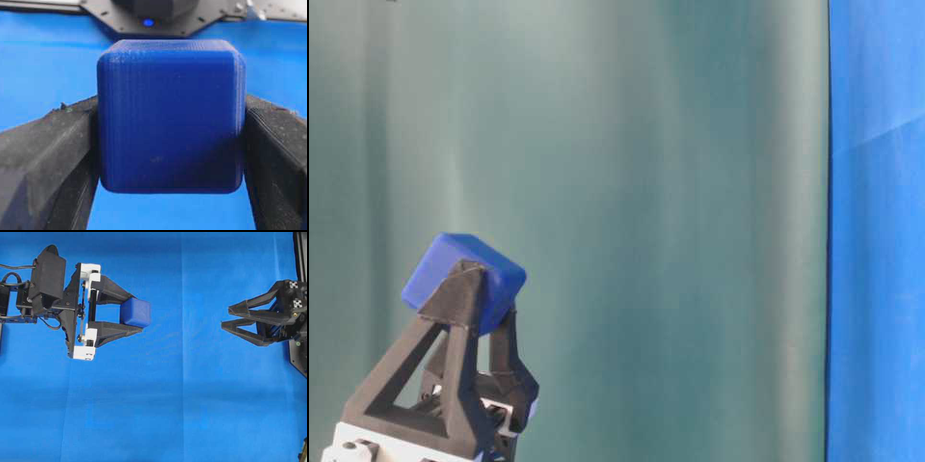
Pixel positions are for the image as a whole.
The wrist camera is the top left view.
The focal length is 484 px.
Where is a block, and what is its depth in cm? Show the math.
Location: (169, 117)
Edges: (97, 116), (245, 116)
Size in the image = 245 − 97 = 148 px
Actual size ≈ 4.2 cm
Distance = focal length × actual size ÷ size in the image = 484 × 4.2 ÷ 148 = 13.7 cm
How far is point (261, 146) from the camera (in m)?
0.129
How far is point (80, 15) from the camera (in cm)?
63.9
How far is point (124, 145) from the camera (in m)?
0.138
